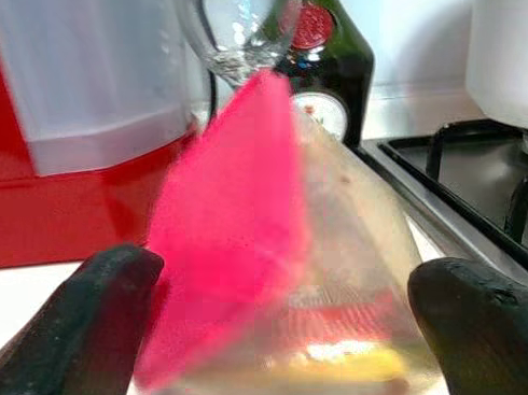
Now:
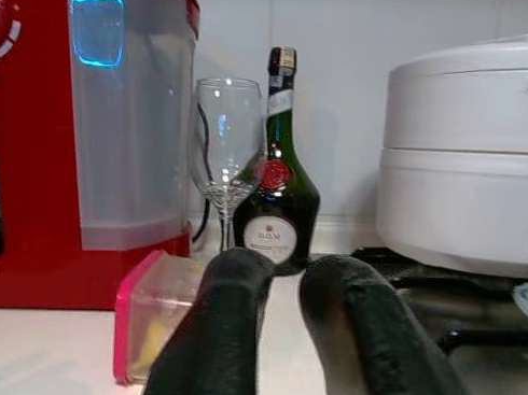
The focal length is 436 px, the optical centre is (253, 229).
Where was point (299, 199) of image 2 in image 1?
[346, 63]
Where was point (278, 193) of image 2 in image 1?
[316, 55]
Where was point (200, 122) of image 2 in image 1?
out of view
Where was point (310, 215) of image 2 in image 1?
[363, 86]
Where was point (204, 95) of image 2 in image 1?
out of view
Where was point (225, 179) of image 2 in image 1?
[239, 39]
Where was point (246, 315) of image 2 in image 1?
on the gripper
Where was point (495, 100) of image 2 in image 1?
out of view
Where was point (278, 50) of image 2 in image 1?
out of view
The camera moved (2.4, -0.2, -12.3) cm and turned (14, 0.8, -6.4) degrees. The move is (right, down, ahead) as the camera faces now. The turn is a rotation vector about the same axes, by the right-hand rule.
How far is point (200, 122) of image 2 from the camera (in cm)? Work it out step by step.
In image 1: out of view, so can't triangulate
Depth by eye ≈ 40.1 cm
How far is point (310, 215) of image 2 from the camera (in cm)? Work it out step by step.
In image 1: (363, 86)
Lens distortion: small
Without the rotation = (363, 86) rotated by (-14, -0.8, 6.4) degrees = (361, 209)
Shift in x = 361 − 310 = 51 px
Pixels from centre = 361 − 253 = 108 px
Depth = (focal length × move right − pixels from centre × move ahead) / shift = (436 × 2.4 − 108 × (-12.3)) / 51 = (1046.4 − (-1328.4)) / 51 = 2374.8 / 51 = 46.6 cm
